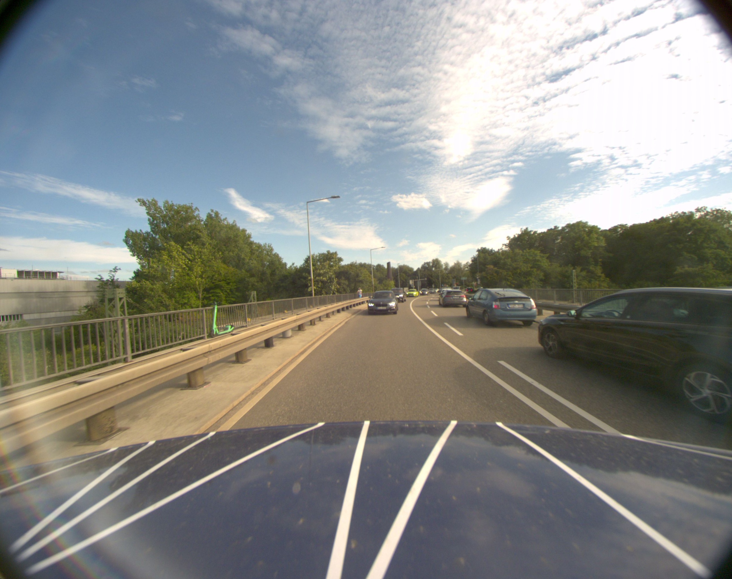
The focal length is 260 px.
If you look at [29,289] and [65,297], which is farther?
[65,297]

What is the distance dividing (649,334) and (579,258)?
80868 millimetres

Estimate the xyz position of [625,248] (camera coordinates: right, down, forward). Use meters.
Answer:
(63.52, -10.67, 63.14)

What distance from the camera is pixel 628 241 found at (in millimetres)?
60433

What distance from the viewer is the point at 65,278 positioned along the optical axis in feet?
241

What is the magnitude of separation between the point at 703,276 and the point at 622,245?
2936cm

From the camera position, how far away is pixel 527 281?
52.8 meters

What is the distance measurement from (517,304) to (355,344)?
6.13 m

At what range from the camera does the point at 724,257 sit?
48.7 metres

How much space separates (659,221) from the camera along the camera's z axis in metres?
61.0

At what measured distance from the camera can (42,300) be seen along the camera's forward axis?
68.7 metres

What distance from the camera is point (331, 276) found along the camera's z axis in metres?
42.7

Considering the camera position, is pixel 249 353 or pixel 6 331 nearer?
pixel 249 353

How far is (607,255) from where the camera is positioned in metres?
60.2

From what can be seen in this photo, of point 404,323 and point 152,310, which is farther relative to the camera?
point 152,310

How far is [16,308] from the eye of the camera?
6417 cm

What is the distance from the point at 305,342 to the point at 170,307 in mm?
38630

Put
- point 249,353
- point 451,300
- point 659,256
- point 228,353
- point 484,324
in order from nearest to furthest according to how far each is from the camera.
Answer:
point 228,353, point 249,353, point 484,324, point 451,300, point 659,256

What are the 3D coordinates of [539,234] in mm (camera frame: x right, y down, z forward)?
(45390, -15119, 67688)

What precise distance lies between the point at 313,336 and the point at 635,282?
3061 inches

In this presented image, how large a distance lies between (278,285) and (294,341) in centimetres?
4647

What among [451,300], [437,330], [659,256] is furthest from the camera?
[659,256]

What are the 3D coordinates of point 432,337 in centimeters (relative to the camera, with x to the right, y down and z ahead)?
(219, 152, 862)
